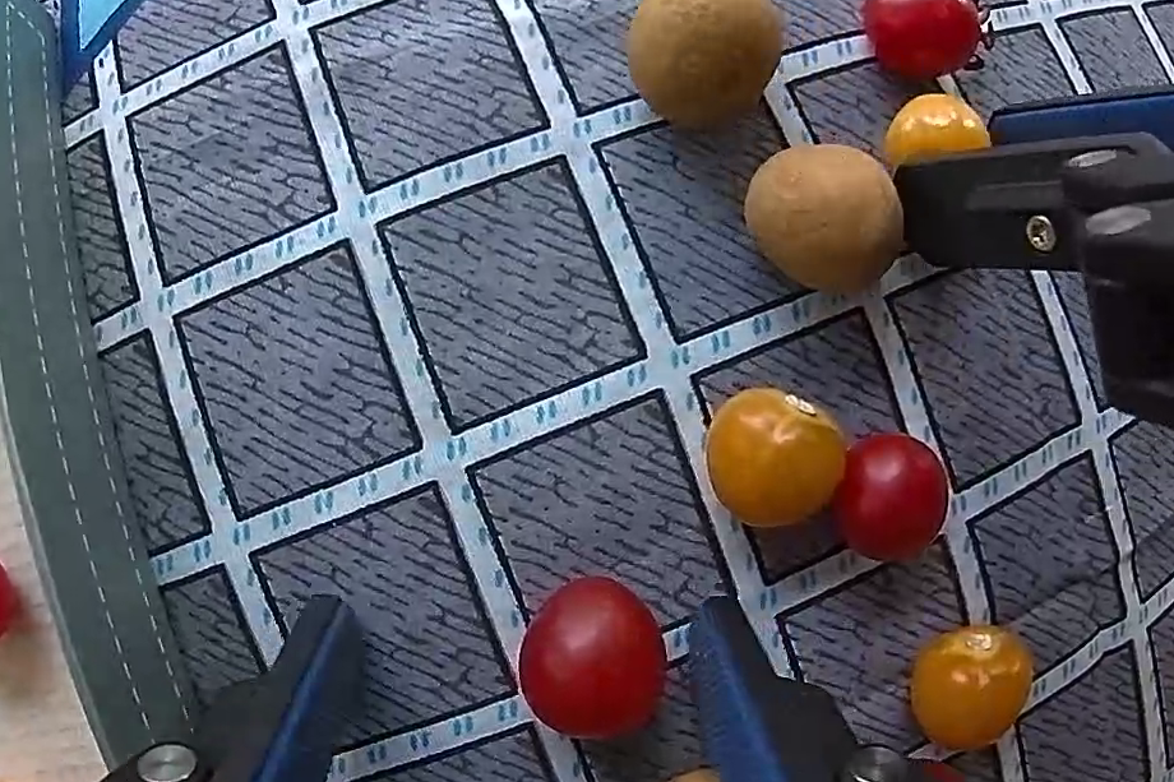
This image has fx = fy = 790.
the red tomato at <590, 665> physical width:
2.1 cm
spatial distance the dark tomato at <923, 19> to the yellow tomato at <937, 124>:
2.1 cm
